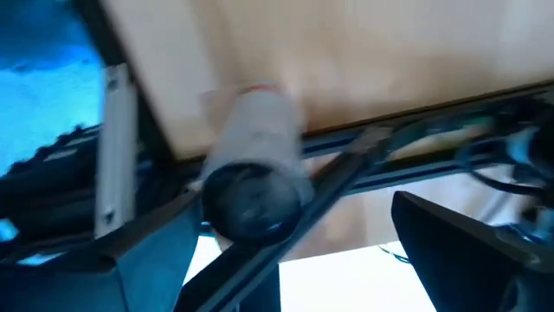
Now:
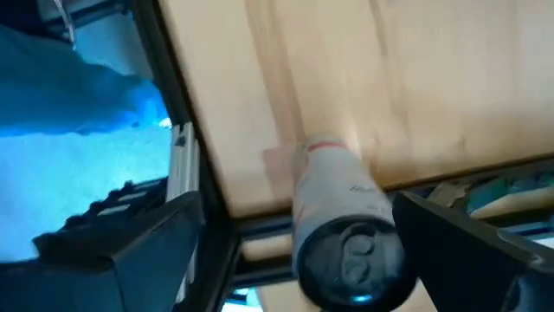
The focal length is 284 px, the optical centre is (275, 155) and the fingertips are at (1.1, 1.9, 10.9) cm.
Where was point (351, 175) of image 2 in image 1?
[263, 121]
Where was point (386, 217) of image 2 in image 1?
[281, 162]
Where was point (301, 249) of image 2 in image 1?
[204, 191]
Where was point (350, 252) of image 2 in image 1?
[245, 193]
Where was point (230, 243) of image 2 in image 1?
[172, 185]
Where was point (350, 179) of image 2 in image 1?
[259, 125]
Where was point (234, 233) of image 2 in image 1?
[178, 175]
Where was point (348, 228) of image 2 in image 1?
[242, 172]
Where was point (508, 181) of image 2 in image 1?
[427, 124]
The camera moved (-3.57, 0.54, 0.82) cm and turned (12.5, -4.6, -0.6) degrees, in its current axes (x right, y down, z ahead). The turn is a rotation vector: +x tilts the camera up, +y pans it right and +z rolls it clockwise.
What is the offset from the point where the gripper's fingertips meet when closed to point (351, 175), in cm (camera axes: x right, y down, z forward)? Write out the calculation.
Same point in image 1: (263, 121)
Lens distortion: small
With the camera's turn undone = (263, 121) rotated by (-12.5, 4.6, 0.6) degrees = (286, 183)
Parallax in x = 286 − 351 = -65 px
Pixels from centre = 286 − 275 = 11 px
Depth = (focal length × move right − pixels from centre × move ahead) ÷ parallax = (284 × (-3.57) − 11 × 0.82) ÷ (-65) = (-1013.88 − 9.02) ÷ (-65) = -1022.9 ÷ (-65) = 15.7 cm
Right of the camera = (x − centre x) × depth ÷ focal length = (351 − 275) × 15.7 ÷ 284 = 4.2 cm
Down from the camera = (y − centre y) × depth ÷ focal length = (175 − 155) × 15.7 ÷ 284 = 1.1 cm
Offset = (right, down, depth) − fingertips = (4.2, 1.1, 15.7) − (1.1, 1.9, 10.9) = (3.1, -0.8, 4.8) cm
Between the fingers? no
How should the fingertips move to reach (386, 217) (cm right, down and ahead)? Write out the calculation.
Same point in image 1: (281, 162)
Lens distortion: small
With the camera's turn undone = (281, 162) rotated by (-12.5, 4.6, 0.6) degrees = (304, 226)
Parallax in x = 304 − 386 = -82 px
Pixels from centre = 304 − 275 = 29 px
Depth = (focal length × move right − pixels from centre × move ahead) ÷ parallax = (284 × (-3.57) − 29 × 0.82) ÷ (-82) = (-1013.88 − 23.78) ÷ (-82) = -1037.66 ÷ (-82) = 12.7 cm
Right of the camera = (x − centre x) × depth ÷ focal length = (386 − 275) × 12.7 ÷ 284 = 5.0 cm
Down from the camera = (y − centre y) × depth ÷ focal length = (217 − 155) × 12.7 ÷ 284 = 2.8 cm
Offset = (right, down, depth) − fingertips = (5.0, 2.8, 12.7) − (1.1, 1.9, 10.9) = (3.9, 0.9, 1.8) cm
Between the fingers? maybe
